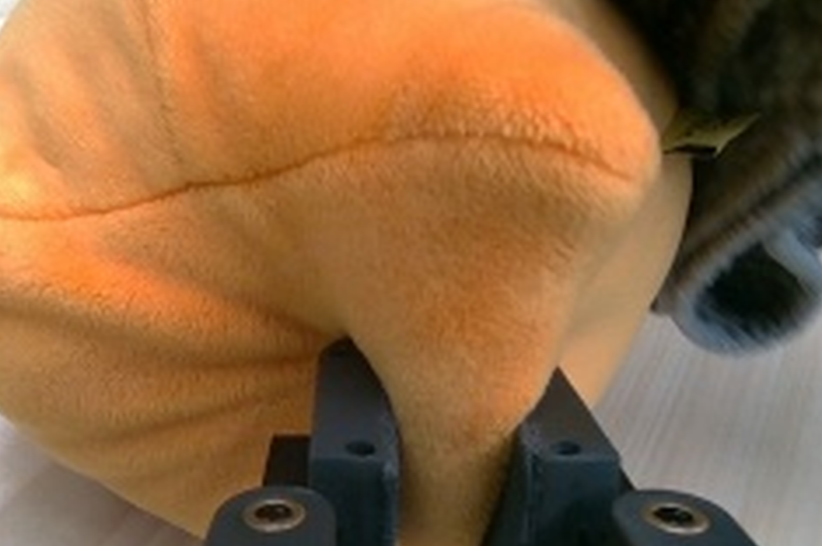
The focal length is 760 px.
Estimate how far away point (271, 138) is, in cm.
10.1
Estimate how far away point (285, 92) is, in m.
0.099
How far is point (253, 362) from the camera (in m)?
0.098
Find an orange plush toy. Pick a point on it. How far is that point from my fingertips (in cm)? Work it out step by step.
Where the fingertips would meet: at (428, 411), depth ≈ 11.4 cm
Orange plush toy: at (292, 204), depth ≈ 10.0 cm
Forward = object depth − fingertip depth = 10.0 − 11.4 = -1.4 cm
Right of the fingertips ≈ -1.9 cm
Down from the fingertips ≈ -2.8 cm
Total distance = √(forward² + right² + down²) = √((-1.4)² + (-1.9)² + (-2.8)²) = 3.7 cm
